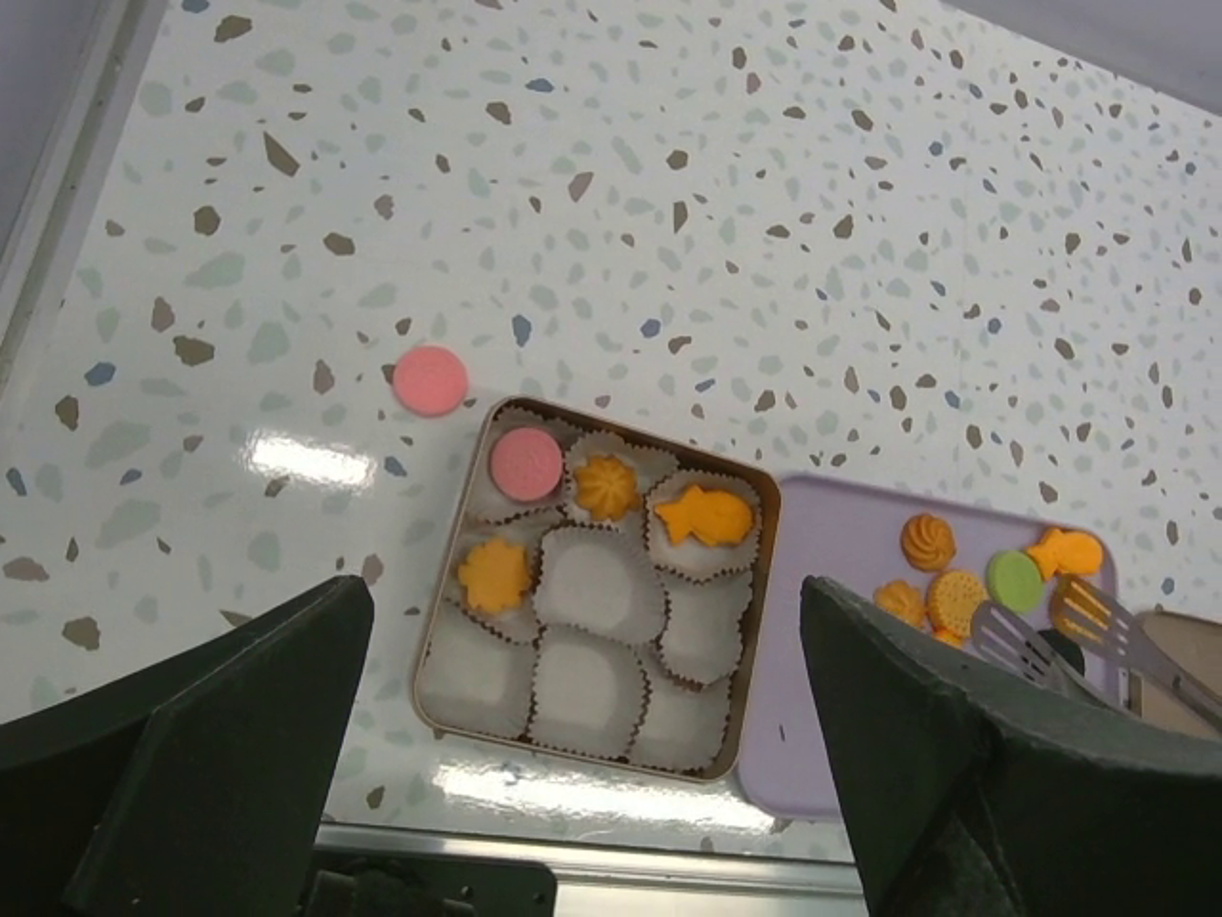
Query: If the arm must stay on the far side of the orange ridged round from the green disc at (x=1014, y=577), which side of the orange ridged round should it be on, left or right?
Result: left
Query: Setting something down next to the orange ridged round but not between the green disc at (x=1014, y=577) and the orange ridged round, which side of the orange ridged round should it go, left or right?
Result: left
